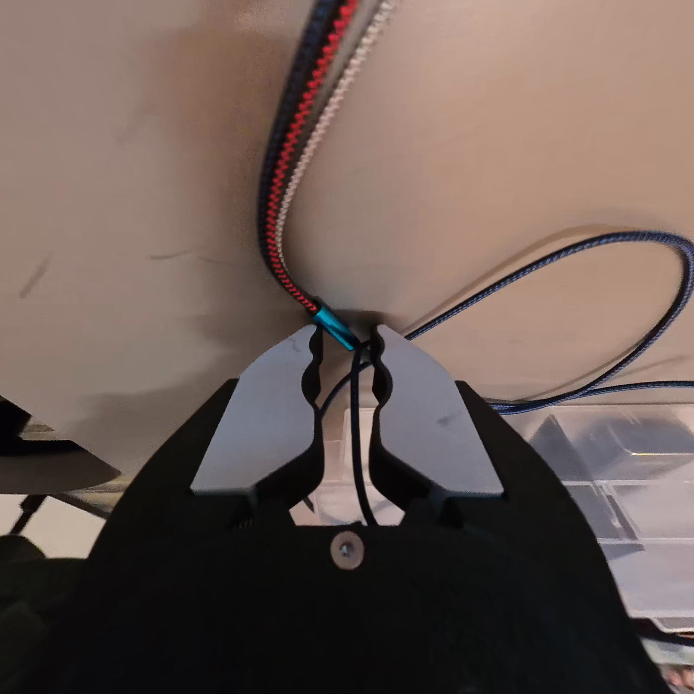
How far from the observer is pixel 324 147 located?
0.303 ft

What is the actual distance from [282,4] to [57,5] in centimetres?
5.5

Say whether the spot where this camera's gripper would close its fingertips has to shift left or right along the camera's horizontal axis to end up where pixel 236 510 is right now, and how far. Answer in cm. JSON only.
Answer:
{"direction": "left", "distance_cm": 2.3}

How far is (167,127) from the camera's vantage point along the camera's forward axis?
0.089 meters

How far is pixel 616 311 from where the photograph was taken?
13.7 centimetres

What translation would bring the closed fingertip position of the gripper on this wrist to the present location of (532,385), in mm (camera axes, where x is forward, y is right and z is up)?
(33, 113, -31)

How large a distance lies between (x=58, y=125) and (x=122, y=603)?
0.127m

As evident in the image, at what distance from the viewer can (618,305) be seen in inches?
5.30

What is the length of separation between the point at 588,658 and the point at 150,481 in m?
0.081

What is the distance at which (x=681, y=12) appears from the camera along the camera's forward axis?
0.236 ft

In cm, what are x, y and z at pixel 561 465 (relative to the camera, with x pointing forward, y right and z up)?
(16.1, 11.9, -6.5)

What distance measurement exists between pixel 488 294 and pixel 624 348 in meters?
0.097

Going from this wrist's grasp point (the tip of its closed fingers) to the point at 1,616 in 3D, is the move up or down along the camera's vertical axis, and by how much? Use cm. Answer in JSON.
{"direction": "down", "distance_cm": 17.9}

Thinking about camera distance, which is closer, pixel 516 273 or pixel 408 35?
pixel 408 35

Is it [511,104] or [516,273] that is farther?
[516,273]

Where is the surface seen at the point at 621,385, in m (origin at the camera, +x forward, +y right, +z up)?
(0.169, 0.159, -0.022)

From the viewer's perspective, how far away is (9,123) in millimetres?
88

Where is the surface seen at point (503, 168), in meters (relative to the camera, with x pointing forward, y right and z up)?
(0.096, 0.052, 0.059)

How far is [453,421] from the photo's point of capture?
0.079 meters

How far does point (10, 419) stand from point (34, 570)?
174 millimetres

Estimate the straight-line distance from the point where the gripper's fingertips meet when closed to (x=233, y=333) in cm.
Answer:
5.8

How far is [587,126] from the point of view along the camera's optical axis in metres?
0.088

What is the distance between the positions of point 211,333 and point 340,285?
72 mm

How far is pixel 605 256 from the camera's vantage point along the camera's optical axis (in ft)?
0.385

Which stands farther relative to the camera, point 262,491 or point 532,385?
point 532,385

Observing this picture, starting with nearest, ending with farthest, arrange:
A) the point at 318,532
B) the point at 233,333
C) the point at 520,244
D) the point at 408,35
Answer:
the point at 318,532
the point at 408,35
the point at 520,244
the point at 233,333

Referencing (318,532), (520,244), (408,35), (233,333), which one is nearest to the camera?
(318,532)
